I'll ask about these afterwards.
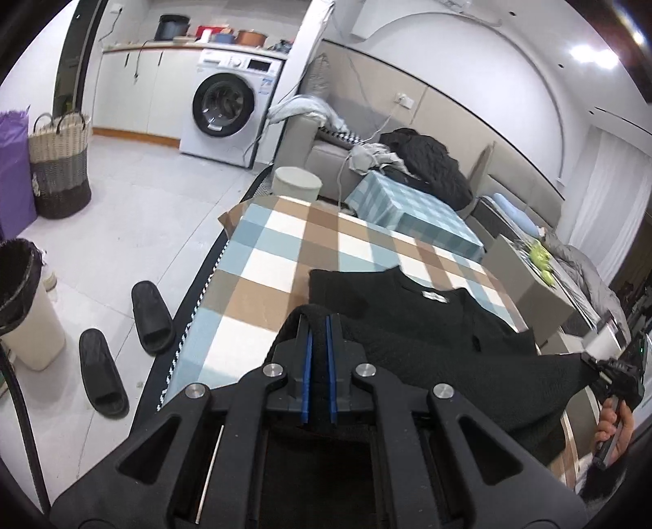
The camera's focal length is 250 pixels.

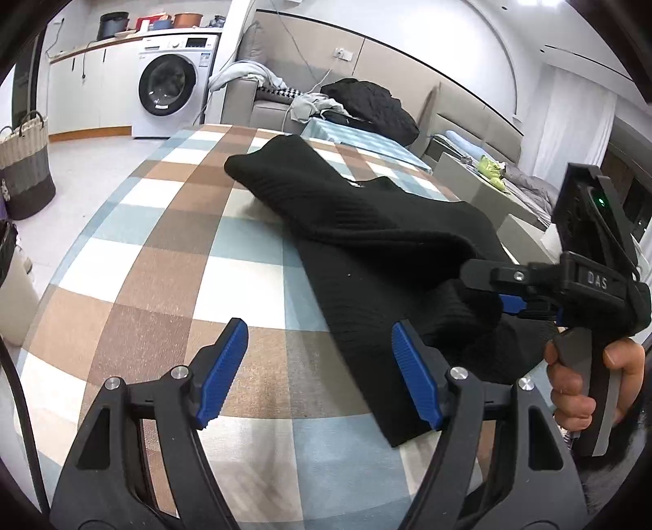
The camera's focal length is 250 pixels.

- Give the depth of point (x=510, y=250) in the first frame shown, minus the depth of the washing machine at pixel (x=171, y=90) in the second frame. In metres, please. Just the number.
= -0.58
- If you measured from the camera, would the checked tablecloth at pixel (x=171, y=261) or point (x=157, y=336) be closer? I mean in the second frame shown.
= point (x=157, y=336)
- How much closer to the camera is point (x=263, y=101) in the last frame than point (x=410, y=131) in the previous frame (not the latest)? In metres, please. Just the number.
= 0.39
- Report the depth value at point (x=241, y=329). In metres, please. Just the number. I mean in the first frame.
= 0.29
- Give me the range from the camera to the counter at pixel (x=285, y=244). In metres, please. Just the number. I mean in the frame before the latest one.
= 0.46
